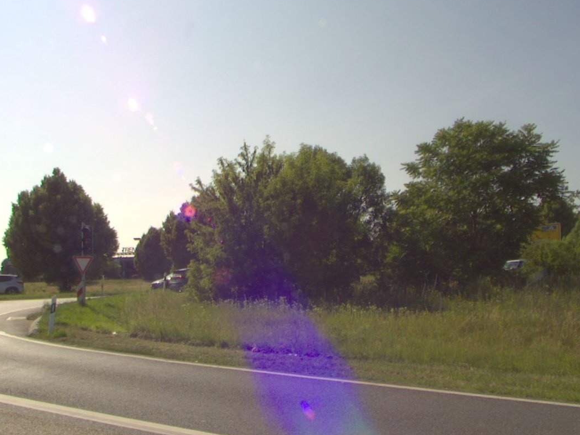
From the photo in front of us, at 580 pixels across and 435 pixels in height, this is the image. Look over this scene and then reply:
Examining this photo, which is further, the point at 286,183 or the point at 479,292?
the point at 479,292

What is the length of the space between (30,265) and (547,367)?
43307 millimetres

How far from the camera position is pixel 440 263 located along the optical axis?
28539mm

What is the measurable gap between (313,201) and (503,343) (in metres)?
13.2

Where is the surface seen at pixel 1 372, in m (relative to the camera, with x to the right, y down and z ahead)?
(-4.62, 2.37, 8.18)

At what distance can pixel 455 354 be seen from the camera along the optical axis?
33.4 feet

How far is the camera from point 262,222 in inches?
903

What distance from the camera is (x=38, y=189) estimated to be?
1822 inches

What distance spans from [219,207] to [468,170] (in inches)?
587

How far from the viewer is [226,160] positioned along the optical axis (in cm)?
2403

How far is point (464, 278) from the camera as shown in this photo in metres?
28.8

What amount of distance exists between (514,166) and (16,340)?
1155 inches

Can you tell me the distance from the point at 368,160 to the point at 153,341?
21491mm

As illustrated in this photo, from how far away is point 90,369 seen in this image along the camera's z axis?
855 centimetres

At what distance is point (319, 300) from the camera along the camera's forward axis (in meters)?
20.5

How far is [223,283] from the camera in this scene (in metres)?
25.2

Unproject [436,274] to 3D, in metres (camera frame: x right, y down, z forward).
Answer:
(7.41, 2.81, 28.36)

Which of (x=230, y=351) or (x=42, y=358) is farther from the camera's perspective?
(x=230, y=351)

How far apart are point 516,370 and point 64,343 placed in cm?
938

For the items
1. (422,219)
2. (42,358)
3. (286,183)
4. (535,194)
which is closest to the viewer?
(42,358)

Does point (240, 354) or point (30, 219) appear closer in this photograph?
point (240, 354)

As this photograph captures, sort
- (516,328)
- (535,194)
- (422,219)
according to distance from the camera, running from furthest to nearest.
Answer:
(535,194), (422,219), (516,328)

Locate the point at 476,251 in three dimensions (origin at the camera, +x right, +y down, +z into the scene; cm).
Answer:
(959, 176, 2927)
